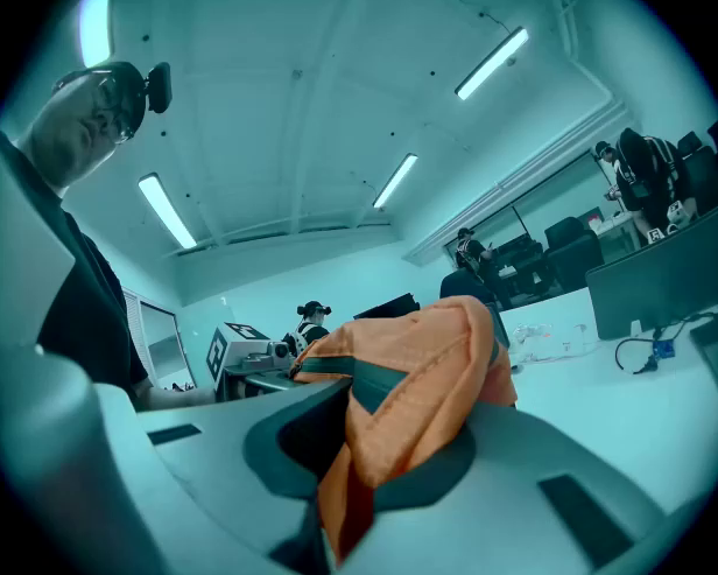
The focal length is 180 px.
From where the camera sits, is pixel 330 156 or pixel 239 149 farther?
pixel 330 156

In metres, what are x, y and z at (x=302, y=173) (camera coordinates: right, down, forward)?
(-0.814, -1.645, 2.227)

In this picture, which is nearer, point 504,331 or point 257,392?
point 257,392

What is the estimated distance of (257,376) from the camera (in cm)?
16.3

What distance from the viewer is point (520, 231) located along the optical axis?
245.1cm

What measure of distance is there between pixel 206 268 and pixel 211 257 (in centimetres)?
24.7

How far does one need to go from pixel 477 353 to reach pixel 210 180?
310.2cm

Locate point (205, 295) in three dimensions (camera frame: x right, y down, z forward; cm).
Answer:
(-262.9, 13.1, 247.6)

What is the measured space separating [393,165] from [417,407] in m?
3.525

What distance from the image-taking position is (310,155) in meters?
2.075

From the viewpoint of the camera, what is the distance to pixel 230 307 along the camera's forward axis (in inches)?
100.88

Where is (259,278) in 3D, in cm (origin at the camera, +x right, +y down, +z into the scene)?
(-177.1, -16.9, 290.0)

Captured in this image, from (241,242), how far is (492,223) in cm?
490.6

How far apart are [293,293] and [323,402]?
3.121 m

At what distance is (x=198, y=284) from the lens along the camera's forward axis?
248.8 cm

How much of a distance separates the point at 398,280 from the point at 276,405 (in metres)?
3.776

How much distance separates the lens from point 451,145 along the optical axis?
2.443 m

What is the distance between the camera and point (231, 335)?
0.577ft

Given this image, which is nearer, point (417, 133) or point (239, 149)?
point (239, 149)

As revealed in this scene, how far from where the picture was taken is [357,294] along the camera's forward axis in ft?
10.905

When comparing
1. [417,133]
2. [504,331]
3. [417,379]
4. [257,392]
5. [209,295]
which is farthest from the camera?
[209,295]

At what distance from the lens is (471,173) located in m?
2.479

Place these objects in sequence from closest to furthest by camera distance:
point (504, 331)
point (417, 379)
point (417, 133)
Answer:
point (417, 379) < point (504, 331) < point (417, 133)
